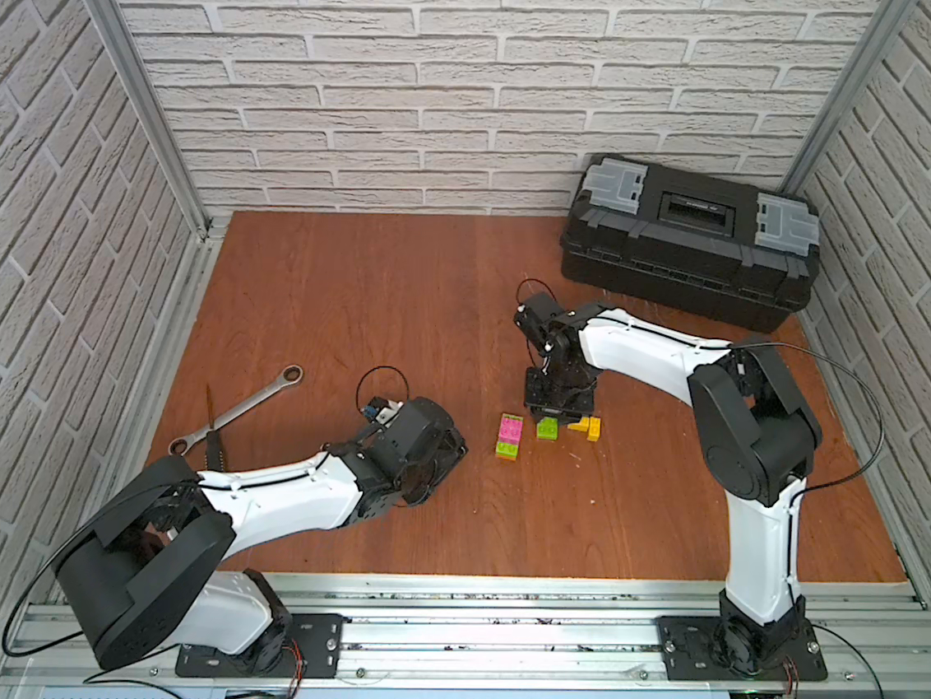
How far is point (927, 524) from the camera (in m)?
0.856
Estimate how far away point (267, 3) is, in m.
0.918
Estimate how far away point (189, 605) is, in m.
0.456
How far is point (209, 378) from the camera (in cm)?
100.4
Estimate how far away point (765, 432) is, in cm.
54.3
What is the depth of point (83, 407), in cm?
89.0
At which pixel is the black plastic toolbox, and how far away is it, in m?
(719, 249), 0.966 m
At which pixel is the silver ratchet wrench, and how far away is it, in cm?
(291, 377), 99.2 cm
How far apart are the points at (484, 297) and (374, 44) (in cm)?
48.1
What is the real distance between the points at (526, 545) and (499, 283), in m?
0.475
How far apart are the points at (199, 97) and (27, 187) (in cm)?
36.5
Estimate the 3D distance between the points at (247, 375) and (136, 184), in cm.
38.4
